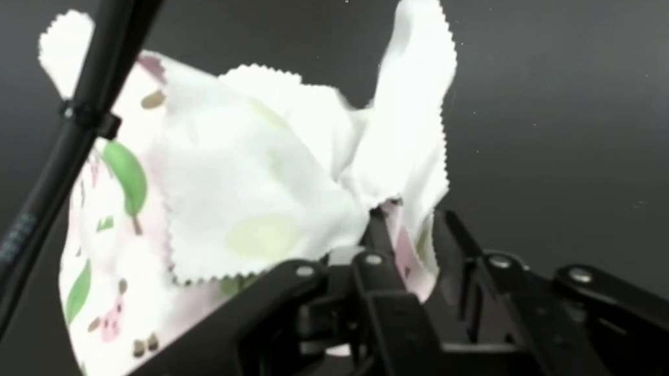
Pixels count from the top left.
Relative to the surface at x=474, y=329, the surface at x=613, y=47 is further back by 26.0 cm.
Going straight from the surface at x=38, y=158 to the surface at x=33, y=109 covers 4.0 cm.
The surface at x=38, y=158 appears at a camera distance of 38.3 cm.
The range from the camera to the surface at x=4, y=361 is 38.3 cm.
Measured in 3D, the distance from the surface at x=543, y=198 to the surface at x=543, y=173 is 2.0 cm.
